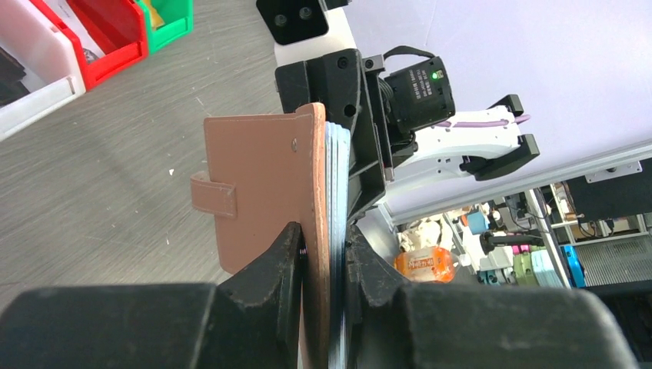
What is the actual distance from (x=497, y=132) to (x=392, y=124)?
20.2cm

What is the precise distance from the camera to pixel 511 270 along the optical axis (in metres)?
4.75

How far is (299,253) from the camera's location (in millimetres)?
110

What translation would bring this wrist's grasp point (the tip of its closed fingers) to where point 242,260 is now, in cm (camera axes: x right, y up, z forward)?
(-4.1, -2.1, 2.3)

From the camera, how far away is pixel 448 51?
77.2 centimetres

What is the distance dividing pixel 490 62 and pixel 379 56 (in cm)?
66.2

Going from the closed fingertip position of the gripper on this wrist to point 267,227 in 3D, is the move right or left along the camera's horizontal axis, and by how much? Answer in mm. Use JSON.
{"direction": "left", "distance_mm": 25}

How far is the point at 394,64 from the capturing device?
2.513 feet

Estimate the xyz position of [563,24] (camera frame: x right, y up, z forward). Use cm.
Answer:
(49.1, 33.6, 67.8)

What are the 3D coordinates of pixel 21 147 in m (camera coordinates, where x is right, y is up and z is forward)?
(-0.333, 0.043, 0.359)

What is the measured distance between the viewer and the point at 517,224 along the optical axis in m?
1.07

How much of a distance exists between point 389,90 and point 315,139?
0.20 metres

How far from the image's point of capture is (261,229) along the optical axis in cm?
16.2

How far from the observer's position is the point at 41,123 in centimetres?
38.1

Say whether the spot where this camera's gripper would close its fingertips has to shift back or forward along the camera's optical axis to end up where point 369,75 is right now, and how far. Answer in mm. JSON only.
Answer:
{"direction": "forward", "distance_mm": 85}

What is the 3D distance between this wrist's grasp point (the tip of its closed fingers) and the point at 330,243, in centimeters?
3.5

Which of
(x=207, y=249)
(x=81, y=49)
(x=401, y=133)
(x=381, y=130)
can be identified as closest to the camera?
(x=381, y=130)

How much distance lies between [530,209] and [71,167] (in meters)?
1.15

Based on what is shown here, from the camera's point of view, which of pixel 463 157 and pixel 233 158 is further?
pixel 463 157

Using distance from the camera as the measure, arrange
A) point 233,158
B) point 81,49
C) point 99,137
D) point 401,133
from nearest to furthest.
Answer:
point 233,158
point 401,133
point 81,49
point 99,137

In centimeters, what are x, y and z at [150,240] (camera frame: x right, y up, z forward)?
(-23.4, -7.1, 44.1)

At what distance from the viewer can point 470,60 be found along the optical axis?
2.517 feet

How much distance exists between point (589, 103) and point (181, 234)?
87.5cm

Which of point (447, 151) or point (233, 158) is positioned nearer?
point (233, 158)

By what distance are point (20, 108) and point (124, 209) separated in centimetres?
15.0

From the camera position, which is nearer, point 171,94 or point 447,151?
point 447,151

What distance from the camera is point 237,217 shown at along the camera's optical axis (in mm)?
170
